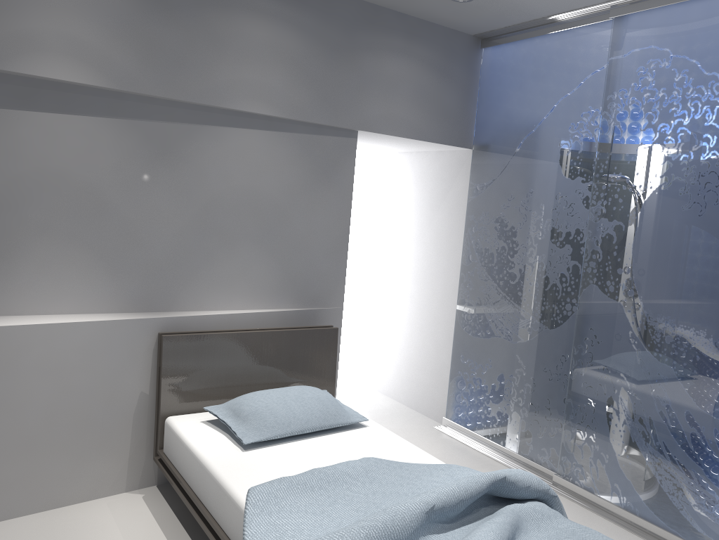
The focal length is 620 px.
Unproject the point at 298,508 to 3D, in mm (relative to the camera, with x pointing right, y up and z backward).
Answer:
(-216, -847, -2219)

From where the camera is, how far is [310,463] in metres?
2.71

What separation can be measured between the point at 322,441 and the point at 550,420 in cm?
154

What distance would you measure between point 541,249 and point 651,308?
0.80m

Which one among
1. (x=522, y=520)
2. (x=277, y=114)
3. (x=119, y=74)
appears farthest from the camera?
(x=277, y=114)

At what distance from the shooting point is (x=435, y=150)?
4.68 metres

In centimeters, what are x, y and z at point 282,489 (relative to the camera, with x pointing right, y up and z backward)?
(-28, -80, -228)

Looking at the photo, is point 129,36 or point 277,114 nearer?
point 129,36

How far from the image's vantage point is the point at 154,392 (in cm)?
320

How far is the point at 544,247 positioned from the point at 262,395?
6.29 feet

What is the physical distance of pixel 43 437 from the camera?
9.46 feet

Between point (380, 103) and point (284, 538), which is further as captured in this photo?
point (380, 103)

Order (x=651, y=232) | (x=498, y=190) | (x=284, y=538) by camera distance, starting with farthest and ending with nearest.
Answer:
1. (x=498, y=190)
2. (x=651, y=232)
3. (x=284, y=538)

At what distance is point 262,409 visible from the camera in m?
2.95

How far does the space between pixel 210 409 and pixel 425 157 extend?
8.62ft

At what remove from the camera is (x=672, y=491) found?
3.08 m

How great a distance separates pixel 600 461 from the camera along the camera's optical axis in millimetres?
3423

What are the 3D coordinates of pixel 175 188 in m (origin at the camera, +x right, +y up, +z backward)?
(-0.96, 0.42, -3.26)

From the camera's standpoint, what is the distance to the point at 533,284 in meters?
3.86

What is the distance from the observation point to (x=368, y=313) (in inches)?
212

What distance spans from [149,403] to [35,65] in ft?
5.55

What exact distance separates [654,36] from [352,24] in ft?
5.37

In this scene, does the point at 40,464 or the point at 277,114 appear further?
the point at 277,114
